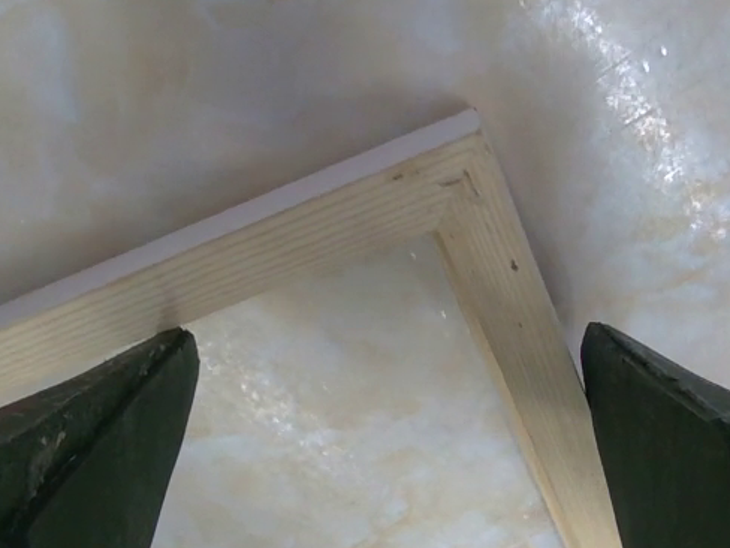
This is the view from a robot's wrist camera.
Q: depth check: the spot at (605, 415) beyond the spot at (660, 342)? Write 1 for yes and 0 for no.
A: 0
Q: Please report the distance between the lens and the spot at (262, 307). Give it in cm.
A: 16
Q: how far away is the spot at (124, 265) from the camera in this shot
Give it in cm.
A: 16
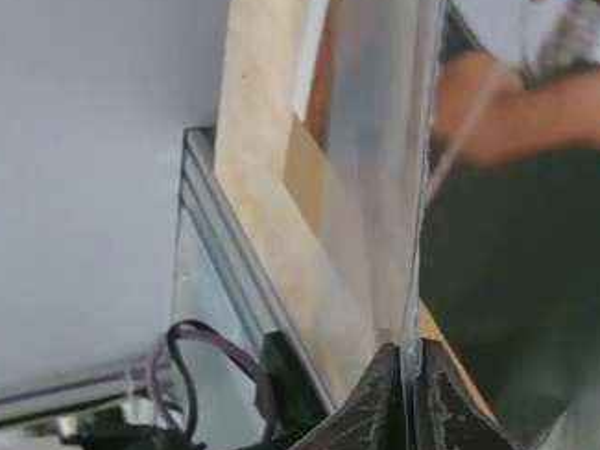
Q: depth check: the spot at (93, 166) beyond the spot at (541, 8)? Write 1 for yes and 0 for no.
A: 1
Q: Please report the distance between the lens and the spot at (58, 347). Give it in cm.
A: 79
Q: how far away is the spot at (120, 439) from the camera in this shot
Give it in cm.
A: 46
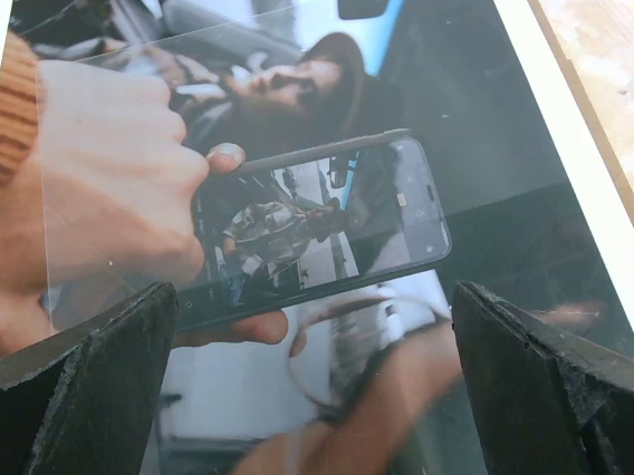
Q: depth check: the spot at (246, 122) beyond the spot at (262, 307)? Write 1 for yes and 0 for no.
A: 1
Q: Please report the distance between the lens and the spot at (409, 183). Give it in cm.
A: 21
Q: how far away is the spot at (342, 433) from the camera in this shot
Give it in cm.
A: 17
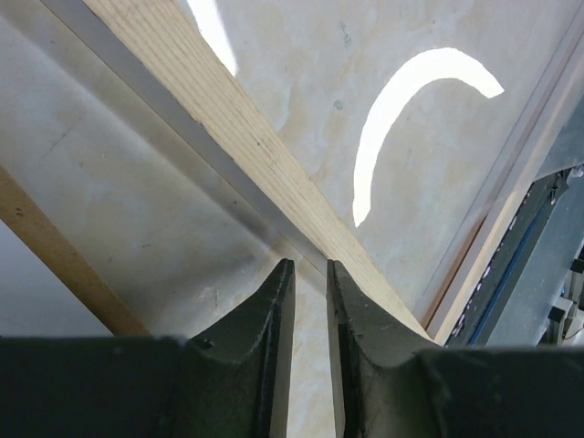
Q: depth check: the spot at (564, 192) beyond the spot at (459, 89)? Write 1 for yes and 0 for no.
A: 1
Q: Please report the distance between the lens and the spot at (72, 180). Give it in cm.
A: 10
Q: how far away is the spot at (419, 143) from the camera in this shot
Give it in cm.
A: 22
